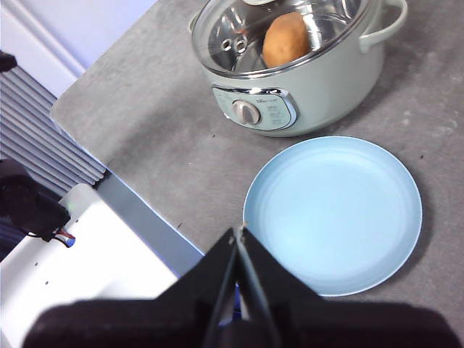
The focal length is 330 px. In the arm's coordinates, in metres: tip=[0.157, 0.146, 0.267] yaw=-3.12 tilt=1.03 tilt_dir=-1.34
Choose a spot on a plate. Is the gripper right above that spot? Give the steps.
Plate: pixel (334, 206)
Spot straight below the gripper: (318, 339)
Offset right in the picture ≈ 0.040 m
Offset up in the picture ≈ 0.141 m
Picture right, in the arm's axes = (cos(yaw), sin(yaw)) = (cos(-3.12), sin(-3.12)) = (-1.000, -0.022)
Picture up, in the arm's axes = (-sin(yaw), cos(yaw)) = (0.022, -1.000)
Move = offset right × picture right + offset up × picture up = 0.040 × (-1.000, -0.022) + 0.141 × (0.022, -1.000) = (-0.037, -0.142) m
Goal = tip + move = (0.157, 0.146) + (-0.037, -0.142) = (0.120, 0.004) m
Length of the move = √((-0.037)² + (-0.142)²) = 0.147 m
Lined up (within 0.02 m)? 0.147 ≥ 0.02, so no
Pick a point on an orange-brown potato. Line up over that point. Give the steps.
Orange-brown potato: pixel (286, 39)
Spot straight below the gripper: (318, 339)
Offset right in the picture ≈ 0.019 m, ignoring height (the point only appears left of the landing spot because of the viewpoint)
Offset up in the picture ≈ 0.341 m
Picture right, in the arm's axes = (cos(yaw), sin(yaw)) = (cos(-3.12), sin(-3.12)) = (-1.000, -0.022)
Picture up, in the arm's axes = (-sin(yaw), cos(yaw)) = (0.022, -1.000)
Move = offset right × picture right + offset up × picture up = 0.019 × (-1.000, -0.022) + 0.341 × (0.022, -1.000) = (-0.011, -0.341) m
Goal = tip + move = (0.157, 0.146) + (-0.011, -0.341) = (0.146, -0.195) m
Length of the move = √((-0.011)² + (-0.341)²) = 0.341 m
Lined up before moving (within 0.02 m)? 0.341 ≥ 0.02, so no
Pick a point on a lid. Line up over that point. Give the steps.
Lid: pixel (230, 28)
Spot straight below the gripper: (318, 339)
Offset right in the picture ≈ -0.060 m
Offset up in the picture ≈ 0.415 m
Picture right, in the arm's axes = (cos(yaw), sin(yaw)) = (cos(-3.12), sin(-3.12)) = (-1.000, -0.022)
Picture up, in the arm's axes = (-sin(yaw), cos(yaw)) = (0.022, -1.000)
Move = offset right × picture right + offset up × picture up = -0.060 × (-1.000, -0.022) + 0.415 × (0.022, -1.000) = (0.069, -0.414) m
Goal = tip + move = (0.157, 0.146) + (0.069, -0.414) = (0.226, -0.268) m
Length of the move = √(0.069² + (-0.414)²) = 0.420 m
Lined up before moving (within 0.02 m)? 0.420 ≥ 0.02, so no
